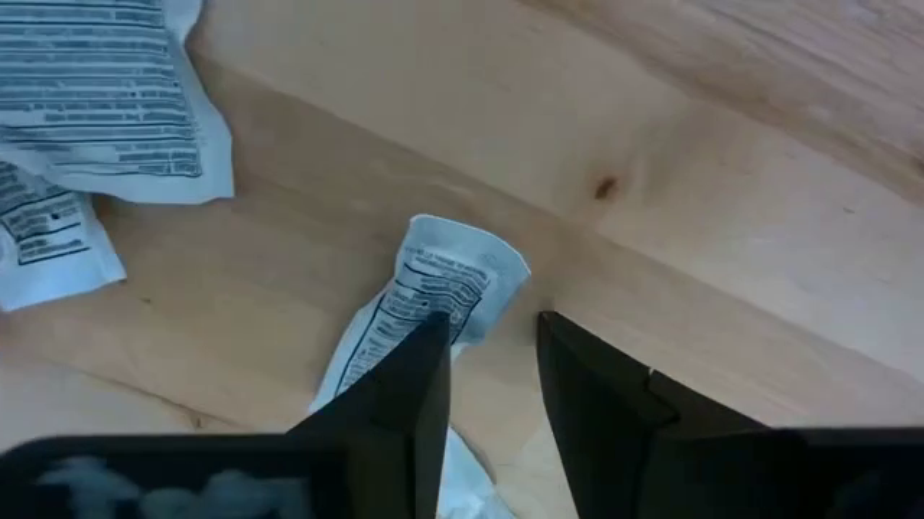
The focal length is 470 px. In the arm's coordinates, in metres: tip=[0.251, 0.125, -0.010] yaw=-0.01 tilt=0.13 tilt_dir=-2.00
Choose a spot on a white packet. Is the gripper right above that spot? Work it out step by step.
White packet: at (459, 268)
Spot straight below the gripper: (504, 336)
Error right in the image ≈ -0.010 m
Error up in the image ≈ 0.019 m
Image right, in the arm's axes = (cos(yaw), sin(yaw)) = (cos(-0.01), sin(-0.01)) = (1.000, -0.010)
Image up, in the arm's axes = (-sin(yaw), cos(yaw)) = (0.010, 1.000)
Move = error right * image right + error up * image up = -0.010 * (1.000, -0.010) + 0.019 * (0.010, 1.000) = (-0.010, 0.019) m
Goal = tip + move = (0.251, 0.125) + (-0.010, 0.019) = (0.241, 0.144) m
Length of the move = sqrt((-0.010)^2 + 0.019^2) = 0.021 m
Lined up (within 0.02 m)? 0.021 >= 0.02, so no
